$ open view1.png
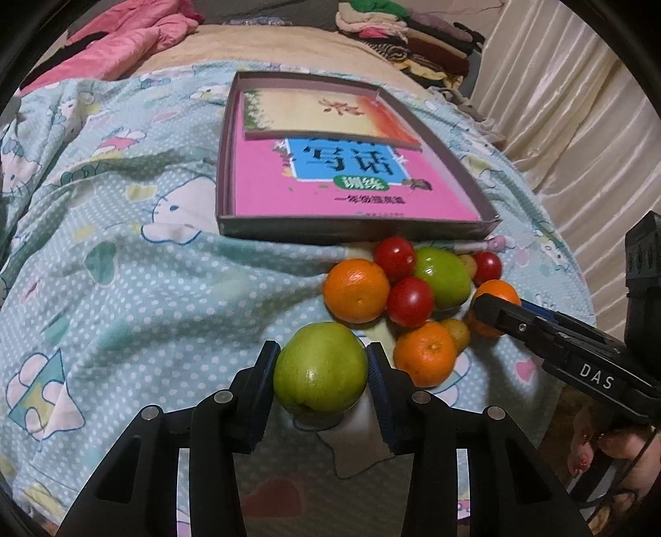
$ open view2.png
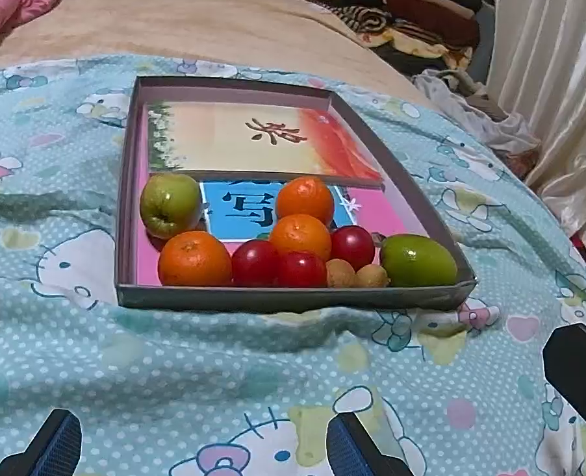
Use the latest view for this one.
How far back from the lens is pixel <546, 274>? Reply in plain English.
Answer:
37.5 cm.
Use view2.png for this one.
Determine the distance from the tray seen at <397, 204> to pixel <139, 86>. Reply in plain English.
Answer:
Best guess: 28.3 cm.
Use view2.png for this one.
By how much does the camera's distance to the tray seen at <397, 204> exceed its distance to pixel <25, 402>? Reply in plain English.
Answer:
Around 20.9 cm, I think.
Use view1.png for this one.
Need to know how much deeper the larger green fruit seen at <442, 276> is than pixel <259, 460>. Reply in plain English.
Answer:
5.4 cm farther.
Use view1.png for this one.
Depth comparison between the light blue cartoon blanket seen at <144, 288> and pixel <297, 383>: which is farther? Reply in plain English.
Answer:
The more distant is the light blue cartoon blanket seen at <144, 288>.
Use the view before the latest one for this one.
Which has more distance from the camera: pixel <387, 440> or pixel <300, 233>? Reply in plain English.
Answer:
Pixel <300, 233> is farther.
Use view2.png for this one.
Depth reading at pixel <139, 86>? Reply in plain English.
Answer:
Around 38.4 cm.
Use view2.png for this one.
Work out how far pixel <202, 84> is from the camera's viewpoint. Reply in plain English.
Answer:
About 40.9 cm.
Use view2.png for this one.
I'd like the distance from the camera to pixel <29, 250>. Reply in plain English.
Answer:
About 21.9 cm.
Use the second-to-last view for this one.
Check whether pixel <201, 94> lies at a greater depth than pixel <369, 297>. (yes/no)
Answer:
yes
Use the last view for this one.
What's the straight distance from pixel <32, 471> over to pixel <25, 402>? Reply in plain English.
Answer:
Around 9.1 cm, point to point.
